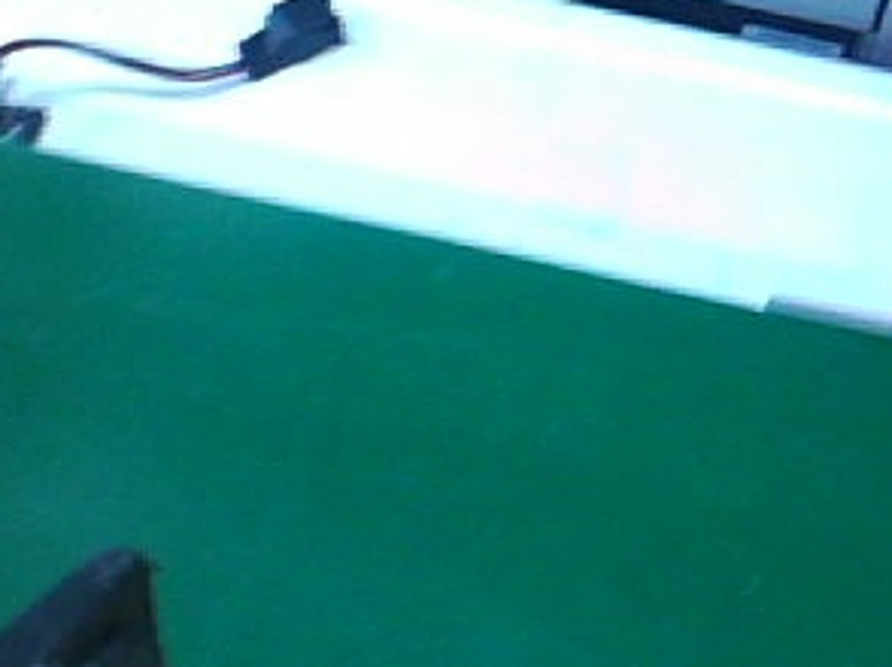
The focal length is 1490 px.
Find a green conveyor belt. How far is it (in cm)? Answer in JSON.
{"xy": [599, 550], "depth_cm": 35.8}
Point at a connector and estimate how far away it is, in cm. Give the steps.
Location: (301, 31)
Opposite edges: (242, 53), (334, 14)
Apparent span = √((334 - 242)² + (53 - 14)²) = 100 px
Physical span ≈ 3.6 cm
Distance = focal length × physical span / apparent span = 1490 × 3.6 / 100 = 53.6 cm
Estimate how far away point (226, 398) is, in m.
0.376
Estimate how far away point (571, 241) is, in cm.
50.1
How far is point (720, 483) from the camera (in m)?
0.371
